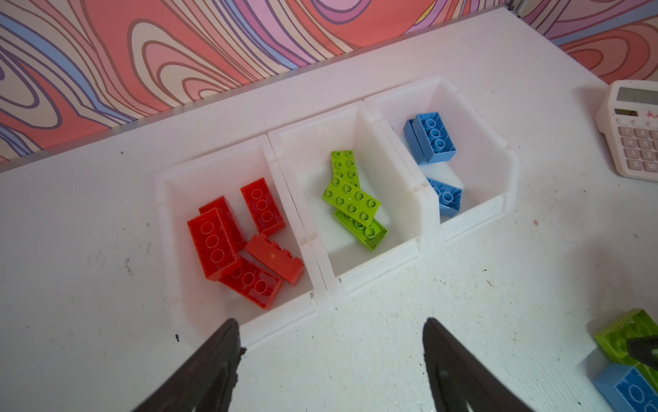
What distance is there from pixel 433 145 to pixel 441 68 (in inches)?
8.73

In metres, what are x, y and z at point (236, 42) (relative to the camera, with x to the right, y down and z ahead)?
(-0.152, -0.239, 0.371)

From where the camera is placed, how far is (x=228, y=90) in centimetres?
42.0

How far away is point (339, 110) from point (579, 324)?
35.1 cm

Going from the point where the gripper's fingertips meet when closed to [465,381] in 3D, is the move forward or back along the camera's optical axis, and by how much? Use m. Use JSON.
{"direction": "back", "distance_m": 0.028}

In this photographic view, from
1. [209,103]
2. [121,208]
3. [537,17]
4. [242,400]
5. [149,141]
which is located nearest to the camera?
[242,400]

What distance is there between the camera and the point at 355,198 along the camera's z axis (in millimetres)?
267

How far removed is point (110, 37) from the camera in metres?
0.302

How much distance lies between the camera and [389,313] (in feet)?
0.847

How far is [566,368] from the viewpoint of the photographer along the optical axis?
0.240m

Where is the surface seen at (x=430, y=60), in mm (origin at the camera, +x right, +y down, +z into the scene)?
(188, -249, 437)

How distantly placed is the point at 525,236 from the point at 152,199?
493mm

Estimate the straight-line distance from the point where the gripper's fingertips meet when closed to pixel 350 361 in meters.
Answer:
0.180

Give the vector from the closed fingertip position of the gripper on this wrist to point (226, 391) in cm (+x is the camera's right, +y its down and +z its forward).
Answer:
(-3.7, 1.3, -1.1)

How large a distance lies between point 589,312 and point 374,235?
0.255 m

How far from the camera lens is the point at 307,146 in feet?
0.946

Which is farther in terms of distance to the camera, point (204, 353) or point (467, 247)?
point (467, 247)

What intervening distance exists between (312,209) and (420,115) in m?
0.188

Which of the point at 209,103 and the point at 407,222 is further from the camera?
the point at 209,103

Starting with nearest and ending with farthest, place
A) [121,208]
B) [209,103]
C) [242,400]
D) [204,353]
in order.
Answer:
[204,353] → [242,400] → [121,208] → [209,103]

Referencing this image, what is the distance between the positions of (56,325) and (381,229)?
0.371m

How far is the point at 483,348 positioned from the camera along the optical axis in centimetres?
24.6

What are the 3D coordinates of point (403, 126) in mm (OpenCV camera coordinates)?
(109, -105, 347)

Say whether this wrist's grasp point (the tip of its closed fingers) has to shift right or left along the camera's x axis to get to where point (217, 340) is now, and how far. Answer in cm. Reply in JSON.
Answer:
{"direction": "left", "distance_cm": 3.9}

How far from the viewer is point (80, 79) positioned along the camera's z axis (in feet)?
1.047

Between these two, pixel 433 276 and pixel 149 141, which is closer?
pixel 433 276

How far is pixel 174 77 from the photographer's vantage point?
14.52 inches
